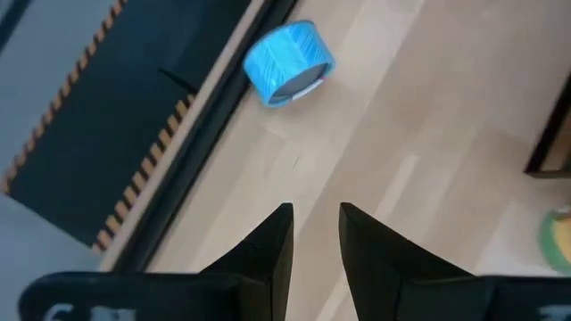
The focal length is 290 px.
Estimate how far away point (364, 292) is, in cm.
7.9
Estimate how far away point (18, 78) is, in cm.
111.2
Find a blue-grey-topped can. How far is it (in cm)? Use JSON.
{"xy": [288, 61], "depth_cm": 19.2}
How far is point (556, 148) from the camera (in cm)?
23.9
